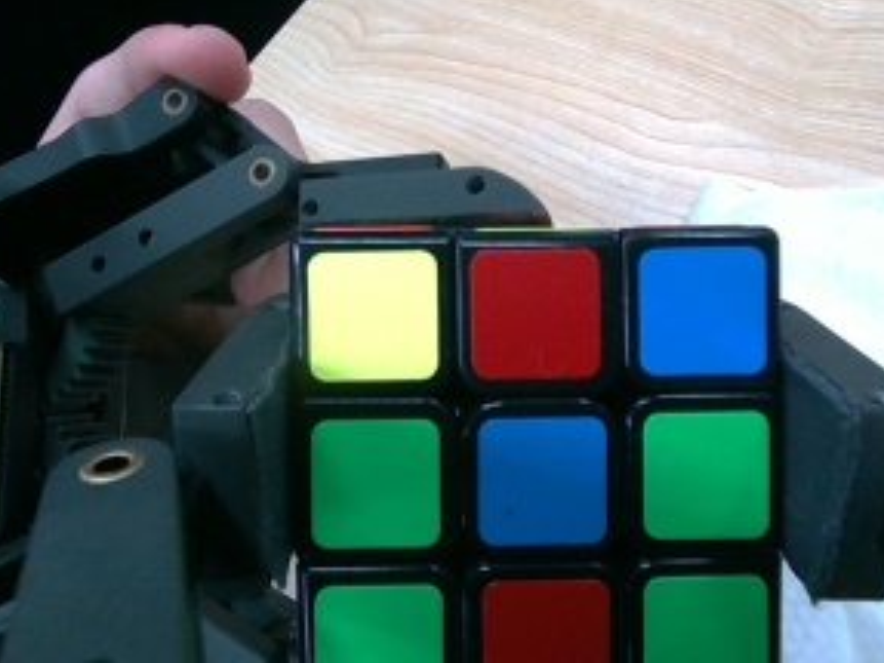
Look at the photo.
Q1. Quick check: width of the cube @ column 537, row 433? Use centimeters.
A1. 1.5

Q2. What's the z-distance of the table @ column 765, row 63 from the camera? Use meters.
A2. 0.236

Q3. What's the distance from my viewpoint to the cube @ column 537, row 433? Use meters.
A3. 0.078

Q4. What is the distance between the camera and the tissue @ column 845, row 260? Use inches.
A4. 7.5

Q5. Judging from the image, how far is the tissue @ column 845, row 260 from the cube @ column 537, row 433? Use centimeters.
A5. 15.2

